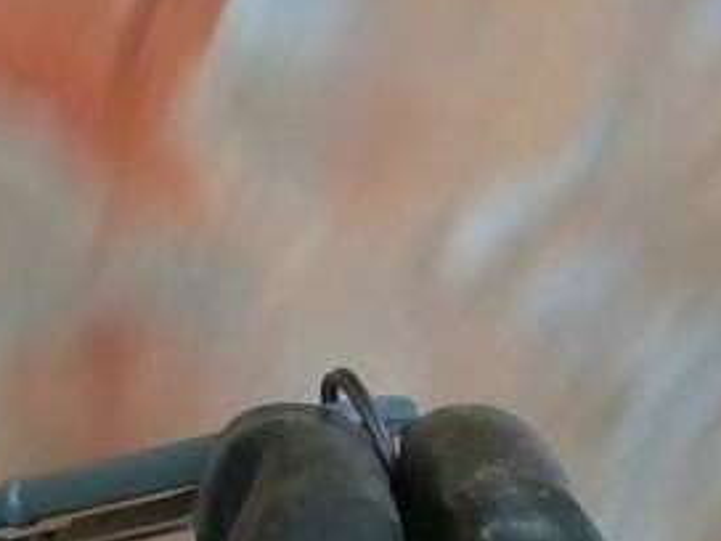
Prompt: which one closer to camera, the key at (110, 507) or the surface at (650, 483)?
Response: the key at (110, 507)

